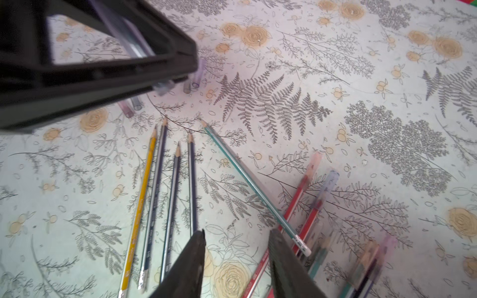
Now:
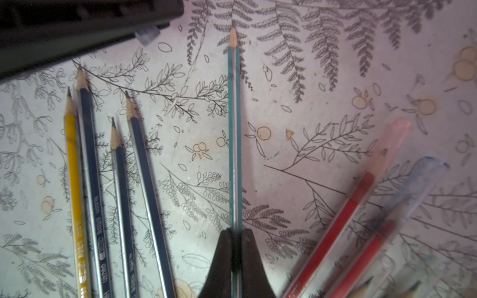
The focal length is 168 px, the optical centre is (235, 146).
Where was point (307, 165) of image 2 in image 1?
[279, 173]
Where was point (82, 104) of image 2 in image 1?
[163, 133]
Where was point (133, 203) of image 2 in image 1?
[179, 190]
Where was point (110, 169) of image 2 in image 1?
[169, 169]
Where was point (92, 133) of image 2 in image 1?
[163, 149]
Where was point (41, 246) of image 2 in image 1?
[103, 219]
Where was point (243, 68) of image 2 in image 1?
[249, 126]
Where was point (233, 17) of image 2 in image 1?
[246, 105]
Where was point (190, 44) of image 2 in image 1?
[224, 113]
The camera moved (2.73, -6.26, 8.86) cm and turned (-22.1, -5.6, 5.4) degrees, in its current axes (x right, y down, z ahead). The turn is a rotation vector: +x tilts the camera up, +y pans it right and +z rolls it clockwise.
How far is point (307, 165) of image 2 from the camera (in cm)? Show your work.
In image 1: (279, 173)
Lens distortion: small
With the camera's turn undone = (279, 173) rotated by (22.1, 5.6, -5.4) degrees = (298, 102)
Parallax in y = 102 - 165 = -63 px
Pixels from centre = 102 - 146 = -44 px
Depth = (focal length × move down - pixels from centre × move ahead) / parallax = (168 × (-6.26) - (-44) × 8.86) / (-63) = (-1051.68 - (-389.84)) / (-63) = -661.84 / (-63) = 10.5 cm
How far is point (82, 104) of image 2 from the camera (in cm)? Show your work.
In image 1: (163, 133)
Lens distortion: small
With the camera's turn undone = (163, 133) rotated by (22.1, 5.6, -5.4) degrees = (171, 71)
Parallax in x = 171 - 82 = 89 px
Pixels from centre = 171 - 235 = -64 px
Depth = (focal length × move right - pixels from centre × move ahead) / parallax = (168 × 2.73 - (-64) × 8.86) / 89 = (458.64 - (-567.04)) / 89 = 1025.68 / 89 = 11.5 cm
